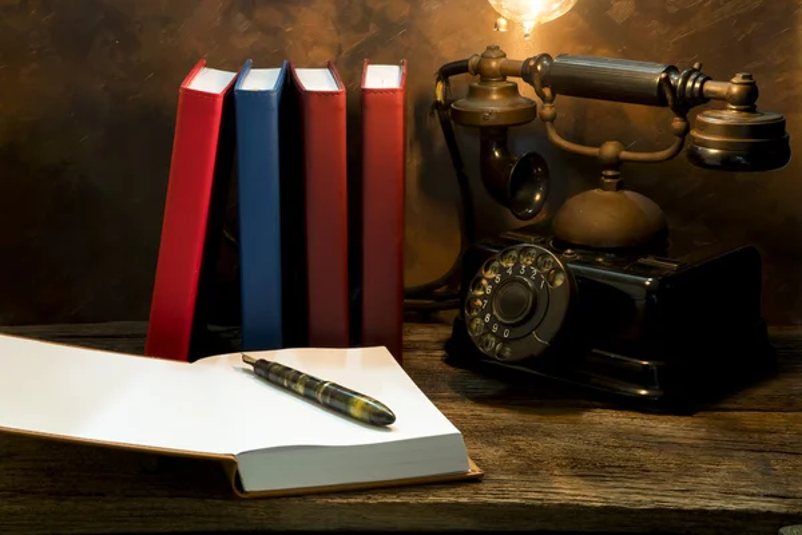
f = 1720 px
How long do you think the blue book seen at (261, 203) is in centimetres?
Around 18.8 cm long.
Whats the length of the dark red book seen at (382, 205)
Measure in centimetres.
Best guess, 19.0 cm.
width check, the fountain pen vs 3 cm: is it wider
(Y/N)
N
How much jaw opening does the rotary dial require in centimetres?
It measures about 7.8 cm.
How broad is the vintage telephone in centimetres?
23.3 cm wide.
